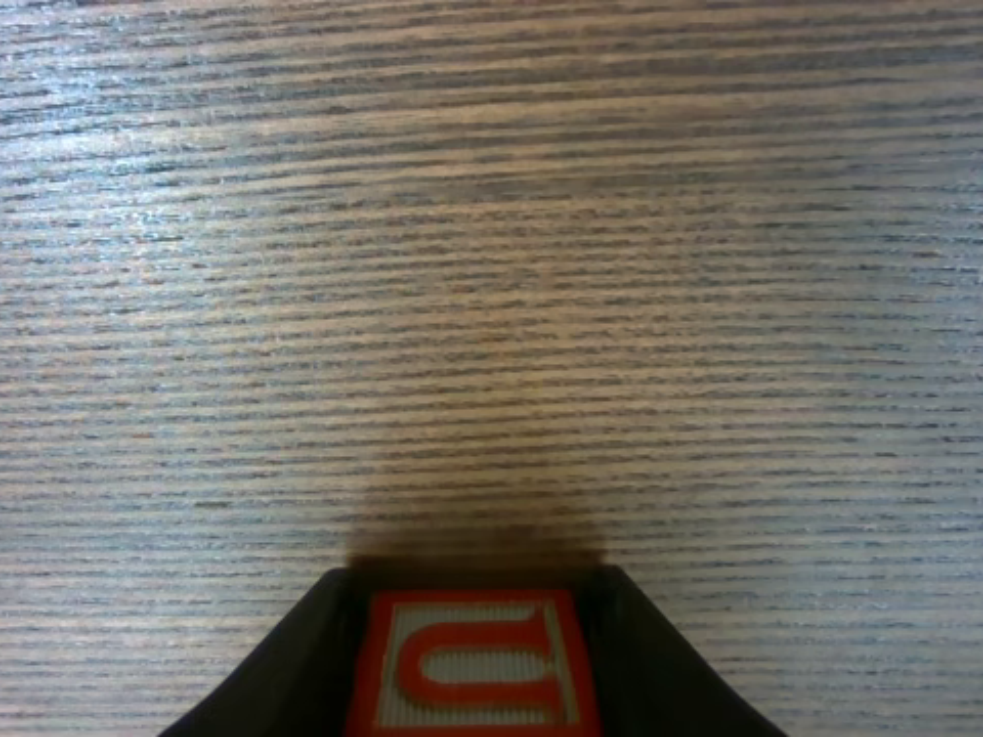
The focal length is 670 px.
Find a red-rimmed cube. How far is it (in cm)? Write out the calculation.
Pixel: (474, 668)
Endpoints: (359, 663), (586, 663)
Apparent size = 586 - 359 = 227 px
Physical size: about 2.8 cm
Depth = focal length * physical size / apparent size = 670 * 2.8 / 227 = 8.3 cm
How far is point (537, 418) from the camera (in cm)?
9.0
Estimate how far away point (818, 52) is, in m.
0.08
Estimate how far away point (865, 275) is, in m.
0.08
